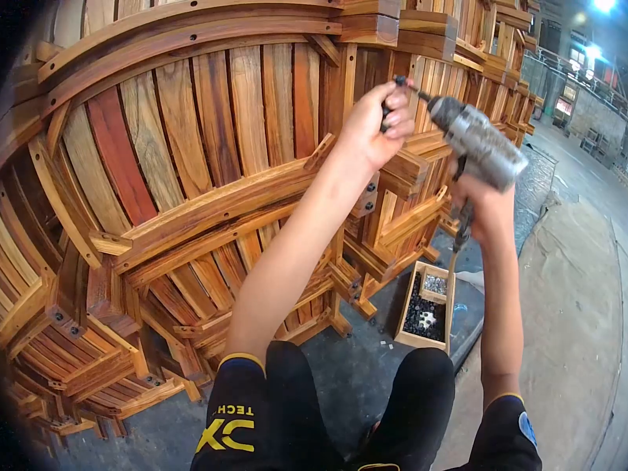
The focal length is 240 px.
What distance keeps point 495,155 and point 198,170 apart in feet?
1.25

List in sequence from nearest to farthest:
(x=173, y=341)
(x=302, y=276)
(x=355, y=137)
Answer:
1. (x=355, y=137)
2. (x=302, y=276)
3. (x=173, y=341)

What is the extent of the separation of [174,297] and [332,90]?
50.3 centimetres

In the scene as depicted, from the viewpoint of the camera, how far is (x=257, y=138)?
0.36m

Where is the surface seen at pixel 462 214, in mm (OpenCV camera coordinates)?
(196, -29, 277)

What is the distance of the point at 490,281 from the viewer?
250 millimetres

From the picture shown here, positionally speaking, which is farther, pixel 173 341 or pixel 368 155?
pixel 173 341

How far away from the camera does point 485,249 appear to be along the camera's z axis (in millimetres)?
240

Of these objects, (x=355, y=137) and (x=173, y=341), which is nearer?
(x=355, y=137)

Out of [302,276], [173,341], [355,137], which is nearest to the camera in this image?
[355,137]

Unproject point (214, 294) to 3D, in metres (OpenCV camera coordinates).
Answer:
(-0.225, 0.130, 0.498)

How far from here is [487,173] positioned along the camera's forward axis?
0.634 feet

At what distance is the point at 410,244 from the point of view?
1019mm

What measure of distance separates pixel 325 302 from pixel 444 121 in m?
0.71

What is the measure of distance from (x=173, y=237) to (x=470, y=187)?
390 mm

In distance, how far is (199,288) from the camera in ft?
1.53

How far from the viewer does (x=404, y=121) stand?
239 mm

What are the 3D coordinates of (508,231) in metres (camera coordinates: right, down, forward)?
(0.216, -0.005, 0.206)

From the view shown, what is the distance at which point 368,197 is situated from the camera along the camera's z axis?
16.54 inches

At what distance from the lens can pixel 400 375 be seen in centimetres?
39.5

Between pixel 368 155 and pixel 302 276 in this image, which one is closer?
pixel 368 155

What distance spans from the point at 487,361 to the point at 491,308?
96 millimetres

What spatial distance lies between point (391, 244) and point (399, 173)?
1.145ft
